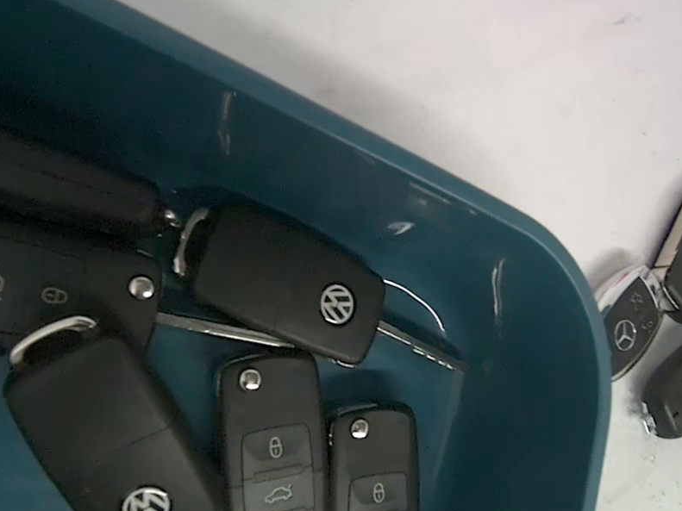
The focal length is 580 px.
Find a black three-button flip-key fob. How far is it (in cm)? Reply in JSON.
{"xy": [267, 386], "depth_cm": 17.1}
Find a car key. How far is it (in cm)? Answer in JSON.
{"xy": [100, 422], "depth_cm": 14.3}
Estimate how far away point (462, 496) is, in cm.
20.8
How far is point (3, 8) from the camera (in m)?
0.113
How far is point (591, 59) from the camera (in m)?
0.262
